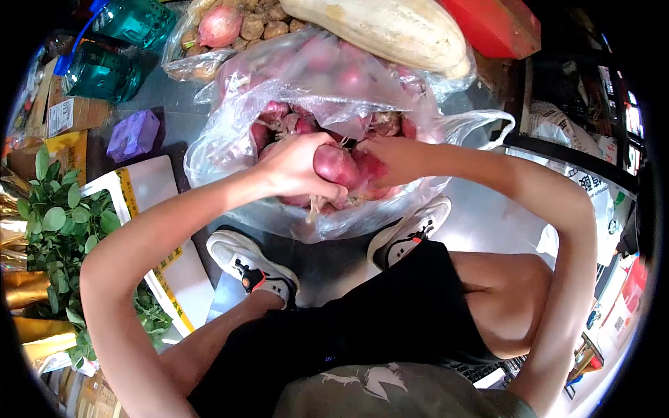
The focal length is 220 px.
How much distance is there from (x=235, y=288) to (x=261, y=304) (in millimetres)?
280

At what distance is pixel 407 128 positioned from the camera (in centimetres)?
38.7

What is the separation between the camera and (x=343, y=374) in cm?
19.9

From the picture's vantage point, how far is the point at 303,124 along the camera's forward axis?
0.374 metres

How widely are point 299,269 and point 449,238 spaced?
1.714ft

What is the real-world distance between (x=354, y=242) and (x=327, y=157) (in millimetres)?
342

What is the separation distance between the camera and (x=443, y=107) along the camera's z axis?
0.467 meters

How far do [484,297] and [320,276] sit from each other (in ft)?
1.562

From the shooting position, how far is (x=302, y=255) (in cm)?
57.3

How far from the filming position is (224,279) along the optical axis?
587 mm

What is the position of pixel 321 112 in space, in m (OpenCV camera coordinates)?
(-0.005, -0.133, 0.257)

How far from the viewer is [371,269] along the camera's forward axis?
2.045ft

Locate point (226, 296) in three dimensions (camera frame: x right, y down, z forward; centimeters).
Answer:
(-31.0, 25.4, 59.0)

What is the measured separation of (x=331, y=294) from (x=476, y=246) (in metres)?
0.582

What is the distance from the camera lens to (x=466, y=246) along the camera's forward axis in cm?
68.0

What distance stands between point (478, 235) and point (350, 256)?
1.698 ft

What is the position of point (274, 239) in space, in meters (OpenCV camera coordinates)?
(-0.133, 0.061, 0.547)

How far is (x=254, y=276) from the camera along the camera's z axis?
45.5cm
